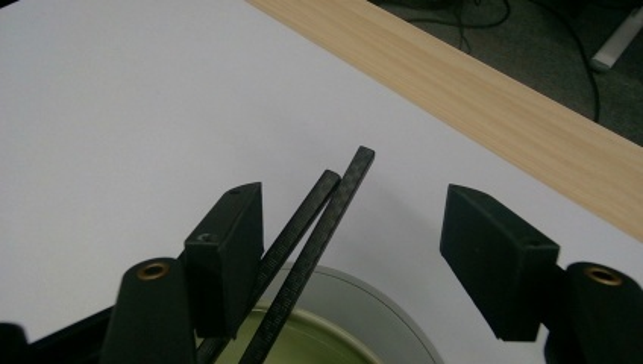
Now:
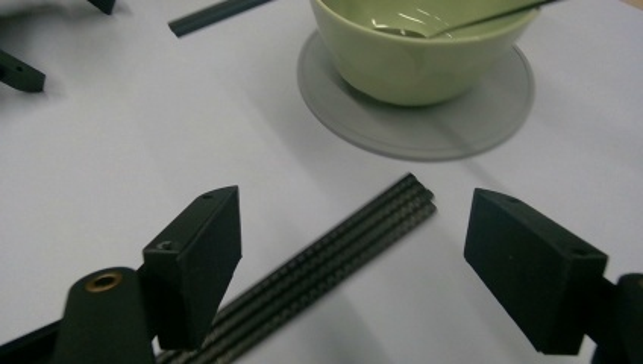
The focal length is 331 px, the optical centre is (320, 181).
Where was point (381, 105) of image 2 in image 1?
out of view
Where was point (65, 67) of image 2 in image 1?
out of view
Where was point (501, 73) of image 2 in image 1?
out of view
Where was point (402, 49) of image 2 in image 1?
out of view
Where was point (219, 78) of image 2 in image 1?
out of view
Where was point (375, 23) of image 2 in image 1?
out of view
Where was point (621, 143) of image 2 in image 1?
out of view
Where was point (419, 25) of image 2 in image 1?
out of view
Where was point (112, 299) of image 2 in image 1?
on the gripper
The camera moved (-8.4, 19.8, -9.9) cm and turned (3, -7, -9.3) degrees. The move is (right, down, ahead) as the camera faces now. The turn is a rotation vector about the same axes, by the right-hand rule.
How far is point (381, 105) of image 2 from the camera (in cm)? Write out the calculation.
Match in image 1: out of view, so can't triangulate
Estimated depth ≈ 20.9 cm
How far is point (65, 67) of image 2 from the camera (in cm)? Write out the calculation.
Match in image 1: out of view, so can't triangulate
Estimated depth ≈ 24.2 cm
